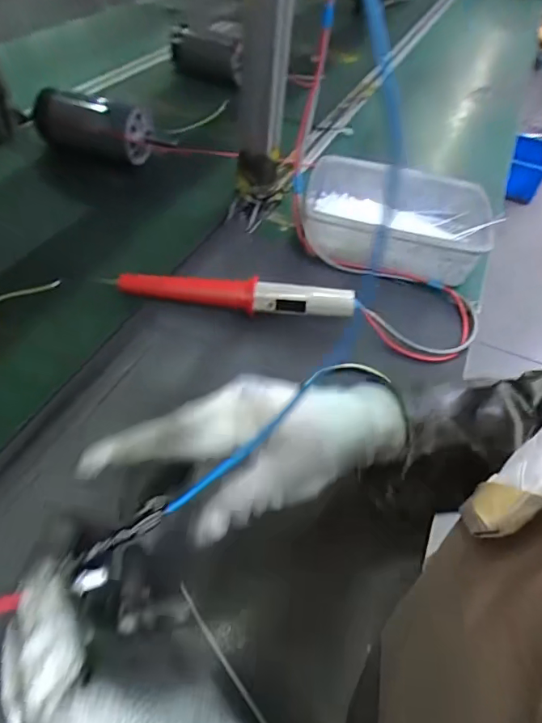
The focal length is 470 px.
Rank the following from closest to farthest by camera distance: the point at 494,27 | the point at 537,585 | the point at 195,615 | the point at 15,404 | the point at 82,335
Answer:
the point at 537,585 → the point at 195,615 → the point at 15,404 → the point at 82,335 → the point at 494,27

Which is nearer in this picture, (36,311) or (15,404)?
(15,404)

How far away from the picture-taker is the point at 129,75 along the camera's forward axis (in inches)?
41.77

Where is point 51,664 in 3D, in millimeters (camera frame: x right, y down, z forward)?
(-88, 122, 189)

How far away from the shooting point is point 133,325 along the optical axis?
48.7 cm

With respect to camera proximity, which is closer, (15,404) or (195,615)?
(195,615)

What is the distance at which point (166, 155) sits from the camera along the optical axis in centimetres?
71.0

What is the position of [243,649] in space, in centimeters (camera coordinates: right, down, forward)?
(-1.9, 19.2, 31.3)

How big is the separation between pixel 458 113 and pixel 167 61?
56.21 inches

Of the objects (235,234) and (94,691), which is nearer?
(94,691)

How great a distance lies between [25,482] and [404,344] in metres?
0.37

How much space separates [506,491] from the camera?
212 mm

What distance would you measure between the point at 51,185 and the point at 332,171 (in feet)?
1.29

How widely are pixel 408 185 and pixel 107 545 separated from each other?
1.914 feet

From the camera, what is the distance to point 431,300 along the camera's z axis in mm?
555

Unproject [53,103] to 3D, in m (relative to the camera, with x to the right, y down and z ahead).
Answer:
(-0.321, -0.383, 0.694)

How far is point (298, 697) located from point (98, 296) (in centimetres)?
41.5

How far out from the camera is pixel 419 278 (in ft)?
1.87

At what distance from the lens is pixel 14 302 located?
0.50 m

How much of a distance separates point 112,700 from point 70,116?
75.8 cm

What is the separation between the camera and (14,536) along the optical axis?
1.066ft

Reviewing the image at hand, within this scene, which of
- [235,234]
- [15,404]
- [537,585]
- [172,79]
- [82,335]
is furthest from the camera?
[172,79]

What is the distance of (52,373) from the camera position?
450mm
